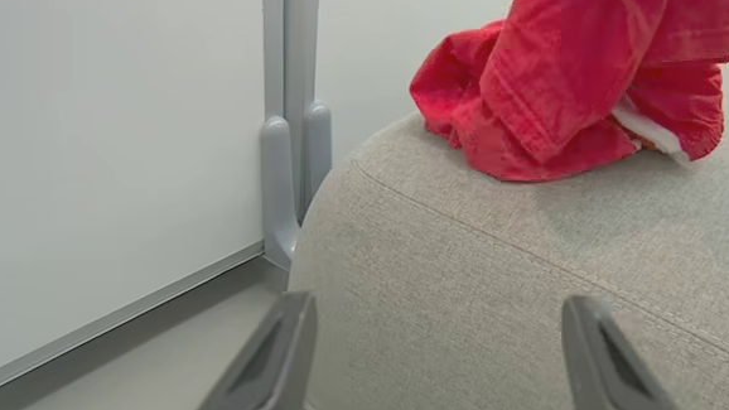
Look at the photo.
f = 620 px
Could you tell me how far apart the surface at x=61, y=309 and the surface at x=76, y=163 really are? A rough figure will do.
~149 millimetres.
Need the closer of the surface at x=399, y=104 and the surface at x=61, y=309 to the camera.
The surface at x=61, y=309.
From where this photo was taken, how far away is the surface at x=472, y=81? A rough figure will do.
~436 millimetres.
closer to camera: the surface at x=606, y=409 or the surface at x=522, y=376?
The surface at x=606, y=409.
